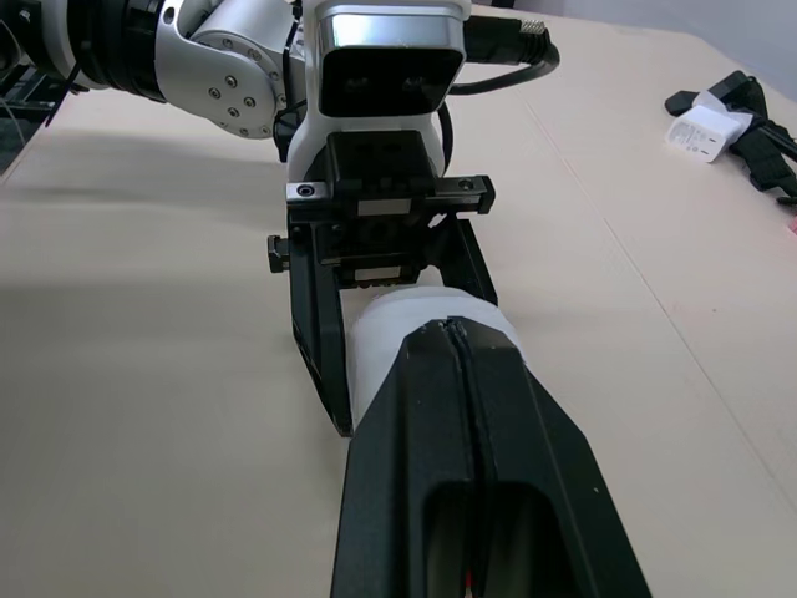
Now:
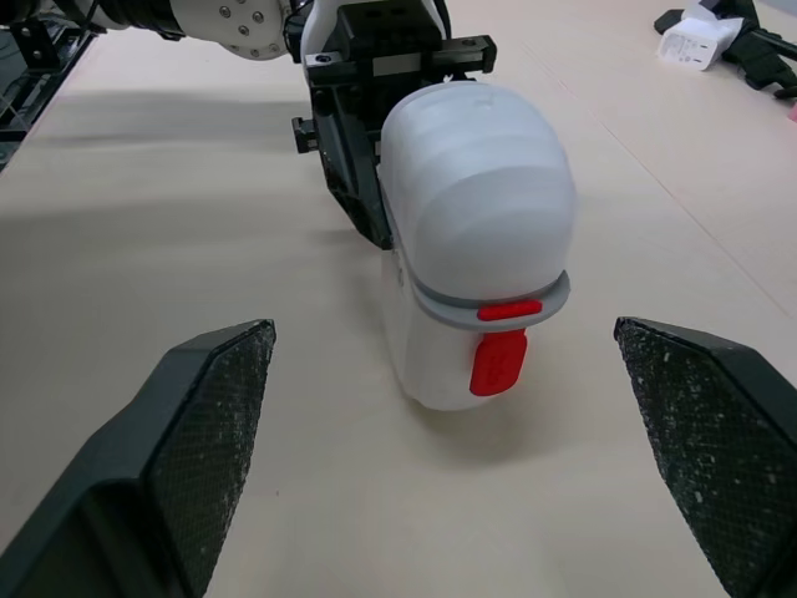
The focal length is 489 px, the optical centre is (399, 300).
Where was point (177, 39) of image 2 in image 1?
[162, 102]
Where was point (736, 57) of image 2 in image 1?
[742, 154]
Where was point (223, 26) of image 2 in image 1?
[212, 105]
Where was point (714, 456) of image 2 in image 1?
on the gripper
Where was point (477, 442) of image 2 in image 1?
out of view
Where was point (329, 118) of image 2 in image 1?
[302, 261]
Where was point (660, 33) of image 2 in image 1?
[670, 113]
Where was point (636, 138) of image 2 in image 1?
[634, 241]
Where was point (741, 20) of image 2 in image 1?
[751, 116]
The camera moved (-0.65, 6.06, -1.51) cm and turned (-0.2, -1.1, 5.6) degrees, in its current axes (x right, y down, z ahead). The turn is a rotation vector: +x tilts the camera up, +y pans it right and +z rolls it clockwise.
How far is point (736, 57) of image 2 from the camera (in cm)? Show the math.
Same point in image 1: (742, 154)
Lens distortion: small
Without the rotation = (742, 154) rotated by (0.2, 1.1, -5.6) degrees = (740, 116)
Parallax in y = 116 − 57 = 59 px
Pixels from centre = 116 − 300 = -184 px
Depth = (focal length × move down − pixels from centre × move ahead) ÷ parallax = (489 × 6.06 − (-184) × (-1.51)) ÷ 59 = (2963.34 − 277.84) ÷ 59 = 2685.5 ÷ 59 = 45.5 cm
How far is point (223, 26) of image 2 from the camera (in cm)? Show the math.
Same point in image 1: (212, 105)
Lens distortion: small
Without the rotation = (212, 105) rotated by (0.2, 1.1, -5.6) degrees = (204, 123)
Parallax in y = 123 − 26 = 97 px
Pixels from centre = 123 − 300 = -177 px
Depth = (focal length × move down − pixels from centre × move ahead) ÷ parallax = (489 × 6.06 − (-177) × (-1.51)) ÷ 97 = (2963.34 − 267.27) ÷ 97 = 2696.07 ÷ 97 = 27.8 cm
